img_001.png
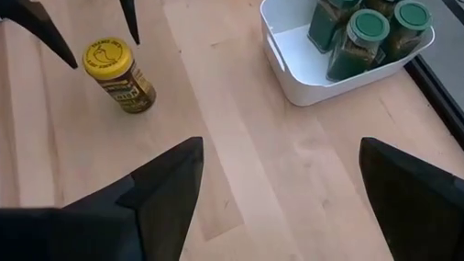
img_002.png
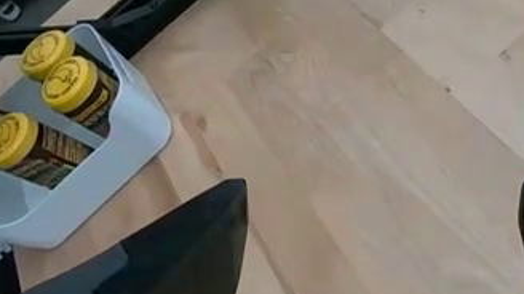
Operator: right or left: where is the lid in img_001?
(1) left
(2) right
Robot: (2)
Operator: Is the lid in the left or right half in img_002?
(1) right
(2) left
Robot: (2)
